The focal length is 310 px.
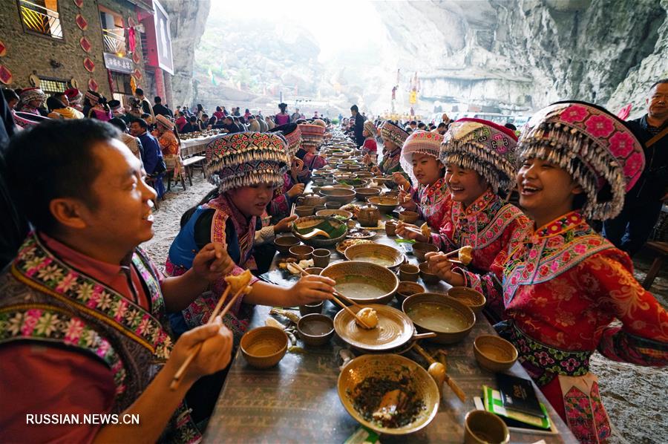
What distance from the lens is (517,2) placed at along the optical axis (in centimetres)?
2700

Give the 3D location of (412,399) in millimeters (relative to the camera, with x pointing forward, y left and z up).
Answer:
(1396, -353, -801)

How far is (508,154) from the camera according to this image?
2.80 metres

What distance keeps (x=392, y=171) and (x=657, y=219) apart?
15.1ft

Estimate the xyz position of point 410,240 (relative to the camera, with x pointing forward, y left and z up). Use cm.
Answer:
(309, -77, -19)

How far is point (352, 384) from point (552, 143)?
1.79 metres

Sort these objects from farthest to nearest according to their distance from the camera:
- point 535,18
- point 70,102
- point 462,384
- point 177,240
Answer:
point 535,18
point 70,102
point 177,240
point 462,384

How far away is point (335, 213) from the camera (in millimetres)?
3943

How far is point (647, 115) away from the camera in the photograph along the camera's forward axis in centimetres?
456

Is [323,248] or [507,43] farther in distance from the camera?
[507,43]

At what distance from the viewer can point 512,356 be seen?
1.63 m

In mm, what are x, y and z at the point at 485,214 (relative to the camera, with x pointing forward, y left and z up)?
(2887, -1408, 73)

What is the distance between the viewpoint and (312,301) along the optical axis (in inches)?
75.8

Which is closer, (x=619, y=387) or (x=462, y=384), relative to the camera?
(x=462, y=384)

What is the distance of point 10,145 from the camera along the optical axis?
1.15 meters

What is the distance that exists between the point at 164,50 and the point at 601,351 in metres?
31.0

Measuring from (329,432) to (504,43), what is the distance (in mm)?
41190

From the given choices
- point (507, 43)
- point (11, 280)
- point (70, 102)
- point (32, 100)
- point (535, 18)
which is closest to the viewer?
point (11, 280)

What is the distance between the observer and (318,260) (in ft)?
8.55

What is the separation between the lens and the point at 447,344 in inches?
70.0

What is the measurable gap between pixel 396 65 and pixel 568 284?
73973mm

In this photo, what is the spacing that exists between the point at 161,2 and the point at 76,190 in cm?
3457

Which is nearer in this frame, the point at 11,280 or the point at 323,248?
the point at 11,280
